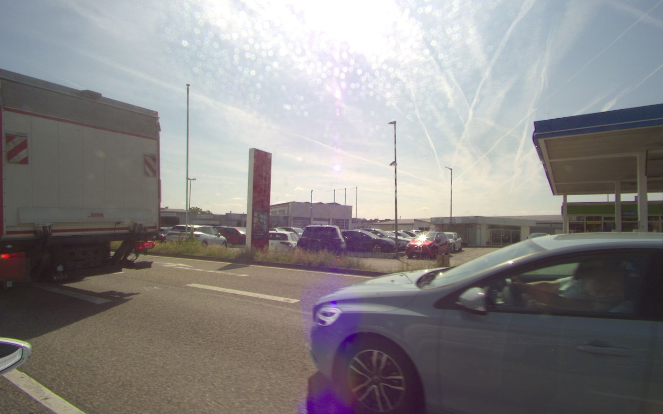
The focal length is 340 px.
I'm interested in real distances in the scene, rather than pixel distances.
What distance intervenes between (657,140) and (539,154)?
3937mm

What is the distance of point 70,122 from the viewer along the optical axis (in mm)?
5785

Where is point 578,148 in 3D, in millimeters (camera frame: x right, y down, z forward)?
(10608, -2677, 14569)

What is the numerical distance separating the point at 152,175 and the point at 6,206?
271cm

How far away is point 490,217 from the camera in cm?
3943

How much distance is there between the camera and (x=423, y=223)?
47208 mm

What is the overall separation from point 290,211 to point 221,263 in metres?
56.5

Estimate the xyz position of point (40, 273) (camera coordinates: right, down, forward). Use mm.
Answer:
(-4939, 984, 5737)

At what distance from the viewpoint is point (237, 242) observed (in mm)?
28251

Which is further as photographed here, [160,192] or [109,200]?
[160,192]

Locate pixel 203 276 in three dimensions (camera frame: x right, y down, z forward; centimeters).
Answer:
(-335, 159, 885)

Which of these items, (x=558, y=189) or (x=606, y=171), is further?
(x=558, y=189)

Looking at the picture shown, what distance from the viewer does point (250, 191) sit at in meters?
13.7

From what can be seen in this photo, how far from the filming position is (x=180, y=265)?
10.9 m

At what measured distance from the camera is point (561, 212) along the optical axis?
29121 mm

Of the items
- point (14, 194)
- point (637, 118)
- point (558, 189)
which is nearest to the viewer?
point (14, 194)

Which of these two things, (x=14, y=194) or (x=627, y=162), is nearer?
(x=14, y=194)

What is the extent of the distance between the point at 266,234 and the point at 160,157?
7449 millimetres

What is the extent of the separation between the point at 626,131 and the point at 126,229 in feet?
50.9

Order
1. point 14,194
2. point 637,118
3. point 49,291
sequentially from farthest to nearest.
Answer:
point 637,118
point 49,291
point 14,194

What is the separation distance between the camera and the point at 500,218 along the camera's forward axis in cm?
4029

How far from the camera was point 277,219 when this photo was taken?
67.3 m

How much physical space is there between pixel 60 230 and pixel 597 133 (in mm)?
15726
